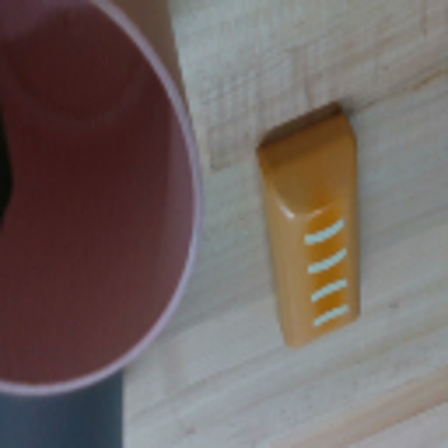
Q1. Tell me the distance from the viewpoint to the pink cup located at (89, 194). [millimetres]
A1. Roughly 145 mm.

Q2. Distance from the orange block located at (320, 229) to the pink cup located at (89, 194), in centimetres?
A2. Roughly 11 cm.

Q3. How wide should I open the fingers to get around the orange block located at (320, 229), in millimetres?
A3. That'd be about 43 mm.

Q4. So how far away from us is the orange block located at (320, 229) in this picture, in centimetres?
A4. It's 21 cm away.

